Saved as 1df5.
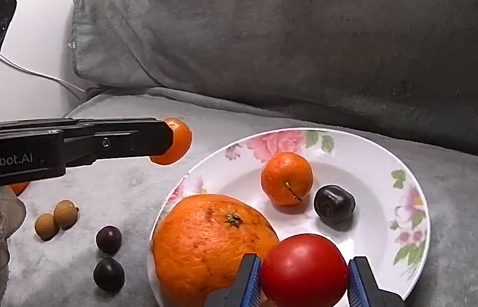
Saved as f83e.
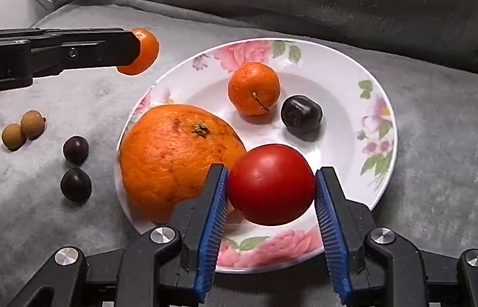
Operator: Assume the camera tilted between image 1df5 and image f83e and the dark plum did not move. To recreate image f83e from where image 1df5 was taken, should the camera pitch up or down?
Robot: down
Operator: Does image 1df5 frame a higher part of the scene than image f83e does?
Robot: yes
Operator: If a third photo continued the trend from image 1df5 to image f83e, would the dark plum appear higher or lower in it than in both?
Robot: higher
